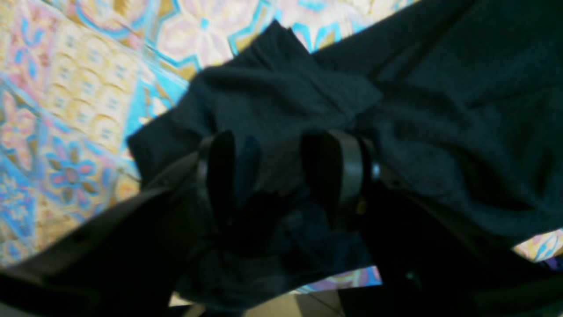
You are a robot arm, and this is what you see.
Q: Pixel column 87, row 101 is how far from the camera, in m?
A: 0.208
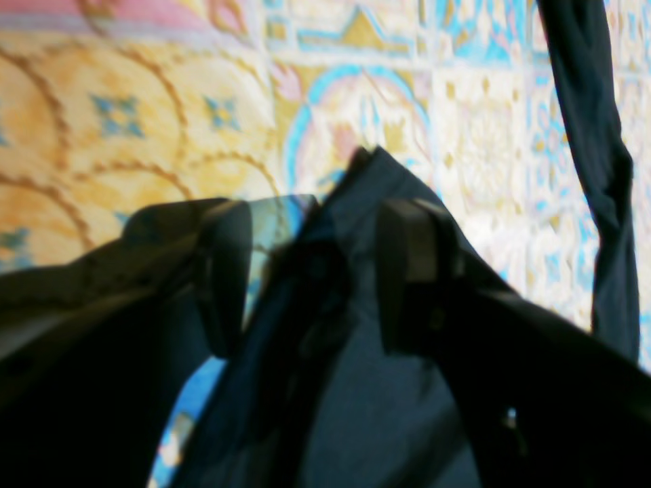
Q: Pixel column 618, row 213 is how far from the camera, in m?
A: 0.327
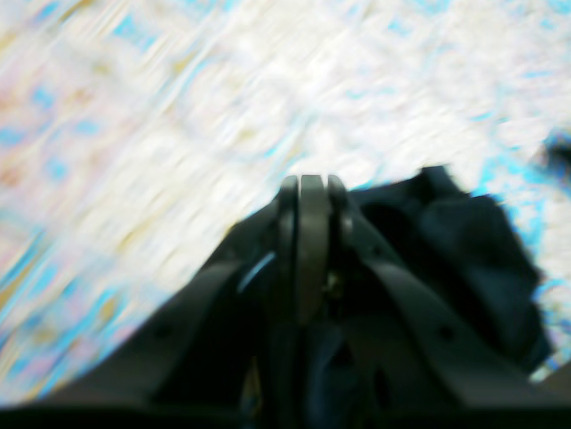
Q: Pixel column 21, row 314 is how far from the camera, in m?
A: 0.200
